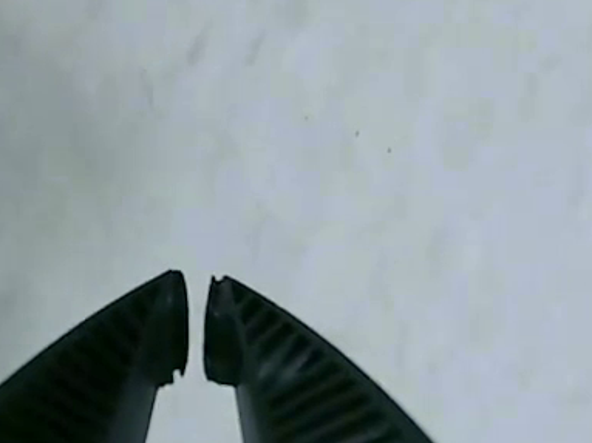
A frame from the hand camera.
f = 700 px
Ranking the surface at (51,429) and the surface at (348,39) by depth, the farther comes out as the surface at (348,39).
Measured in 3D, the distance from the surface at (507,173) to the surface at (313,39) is 7 centimetres.
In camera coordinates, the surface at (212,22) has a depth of 18 centimetres.
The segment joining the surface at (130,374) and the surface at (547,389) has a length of 14 centimetres.
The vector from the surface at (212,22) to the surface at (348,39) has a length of 4 centimetres.
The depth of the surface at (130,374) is 11 centimetres.
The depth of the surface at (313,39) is 19 centimetres.
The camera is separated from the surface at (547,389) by 21 centimetres.
